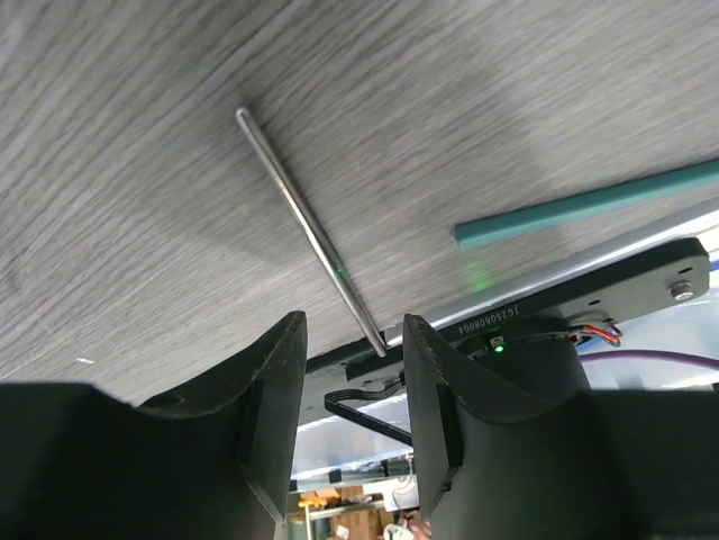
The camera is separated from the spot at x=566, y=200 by 0.15 m.
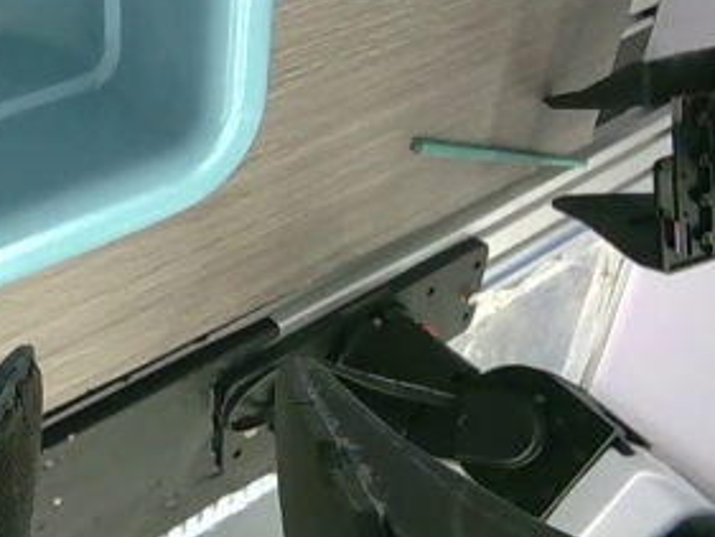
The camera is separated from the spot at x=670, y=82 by 0.51 m.
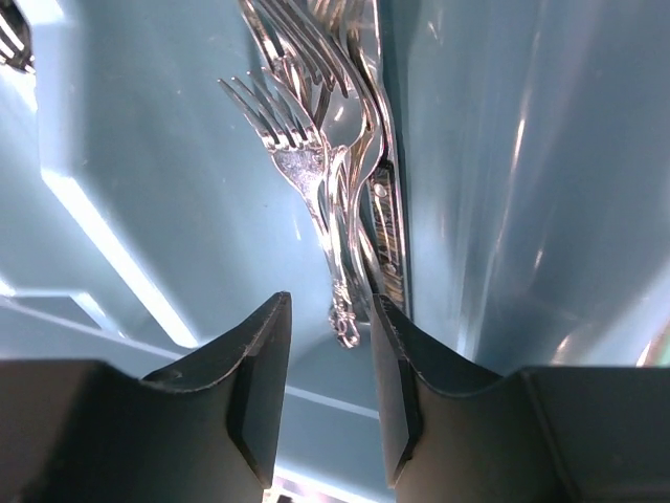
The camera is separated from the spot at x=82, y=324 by 0.30 m.
